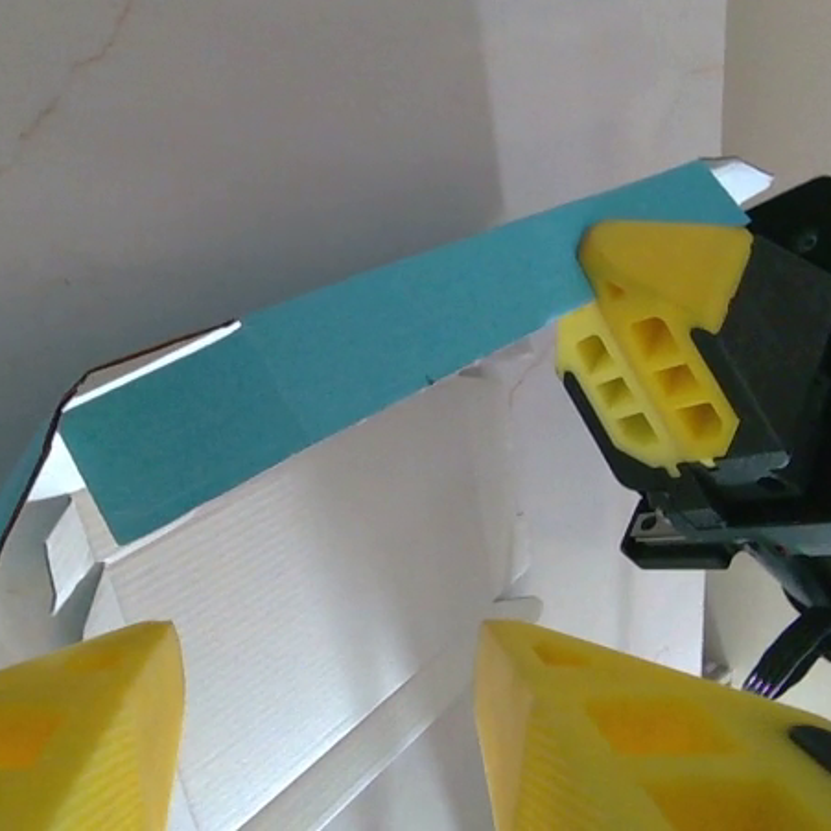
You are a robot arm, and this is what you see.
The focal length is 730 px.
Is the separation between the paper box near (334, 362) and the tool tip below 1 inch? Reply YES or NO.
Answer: NO
